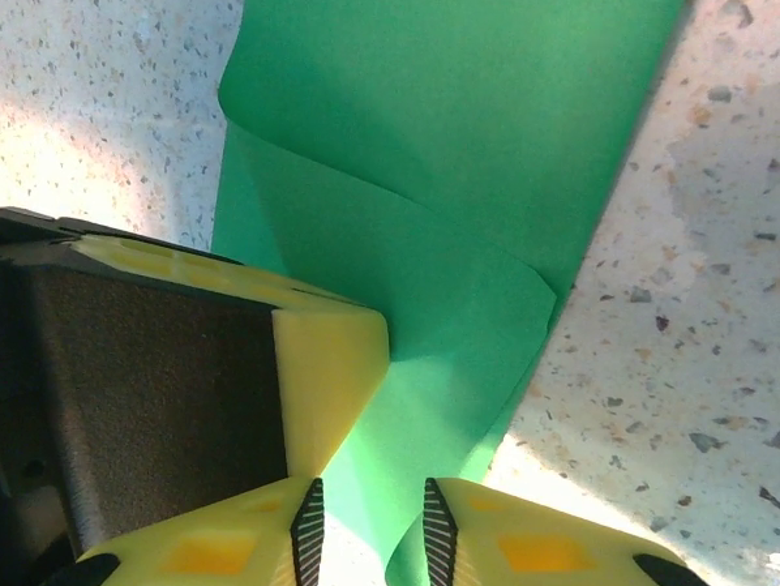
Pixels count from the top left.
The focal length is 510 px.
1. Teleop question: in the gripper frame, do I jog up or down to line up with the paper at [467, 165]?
up
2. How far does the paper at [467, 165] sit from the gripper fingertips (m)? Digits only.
0.066
